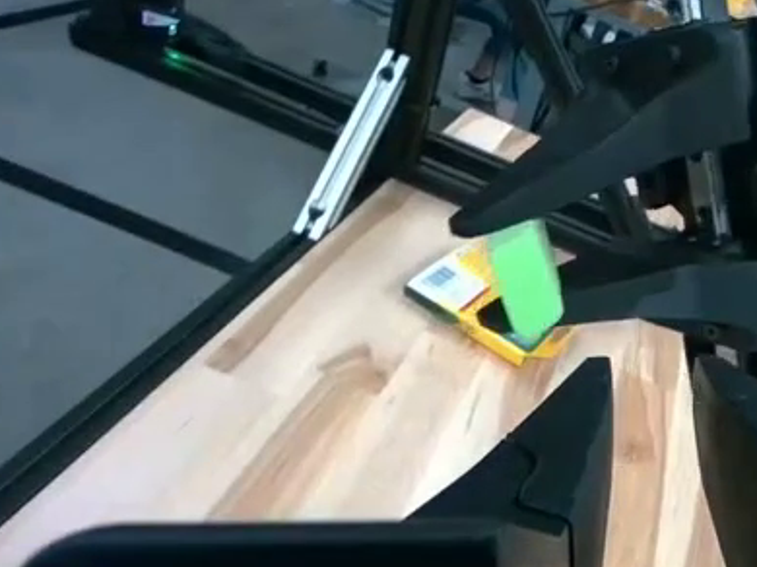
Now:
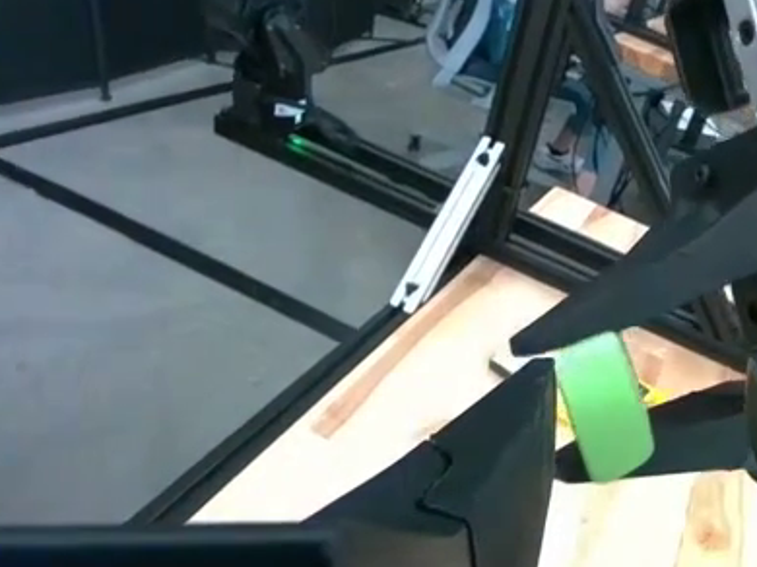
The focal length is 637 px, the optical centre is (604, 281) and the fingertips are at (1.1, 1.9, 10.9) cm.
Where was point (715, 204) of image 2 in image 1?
[623, 97]
